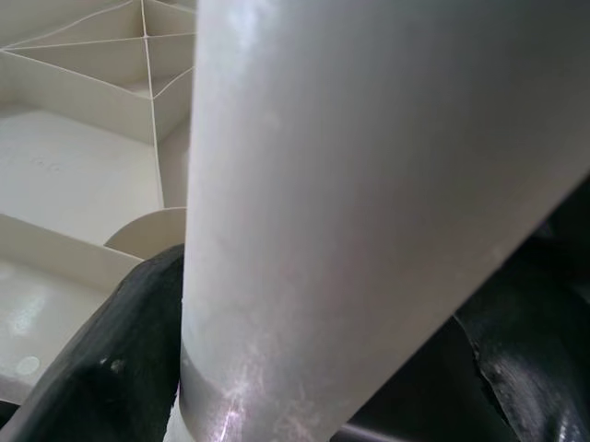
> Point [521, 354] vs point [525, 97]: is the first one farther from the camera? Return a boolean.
True
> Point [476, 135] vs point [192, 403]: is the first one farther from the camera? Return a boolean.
False
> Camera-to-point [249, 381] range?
62mm from the camera.
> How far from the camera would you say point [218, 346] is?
That's 61mm.
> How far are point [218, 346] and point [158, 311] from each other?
roughly 12mm
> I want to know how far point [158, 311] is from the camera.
Somewhere near 64mm.
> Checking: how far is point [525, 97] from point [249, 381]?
About 57mm apart.
